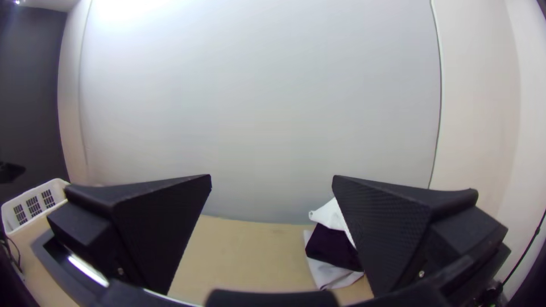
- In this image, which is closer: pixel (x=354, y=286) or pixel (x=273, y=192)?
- pixel (x=354, y=286)
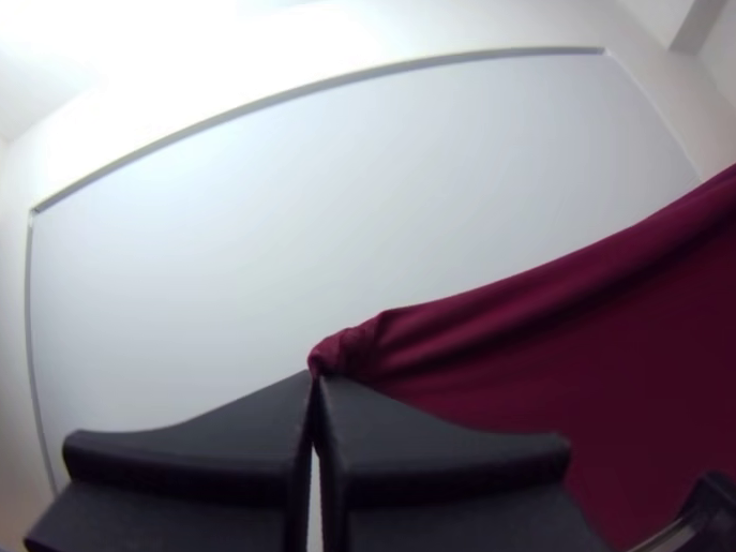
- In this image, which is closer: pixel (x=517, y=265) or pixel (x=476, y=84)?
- pixel (x=517, y=265)
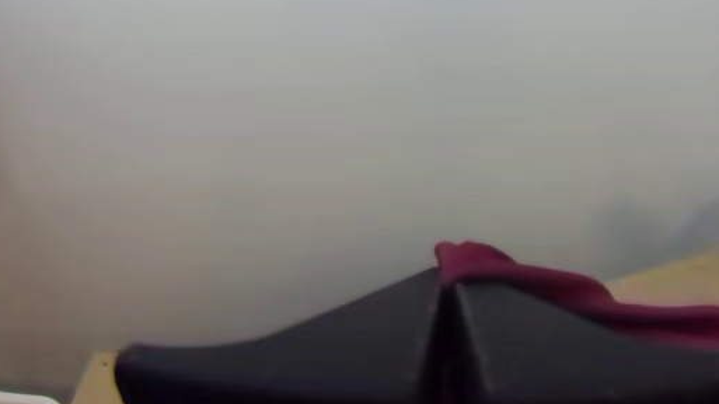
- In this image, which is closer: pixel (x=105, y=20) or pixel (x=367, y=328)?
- pixel (x=367, y=328)
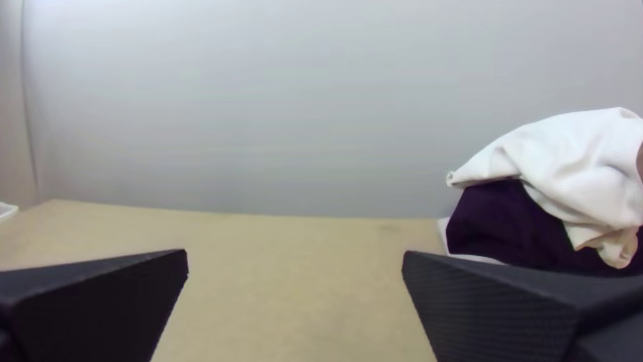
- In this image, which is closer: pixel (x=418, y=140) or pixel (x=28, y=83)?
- pixel (x=418, y=140)
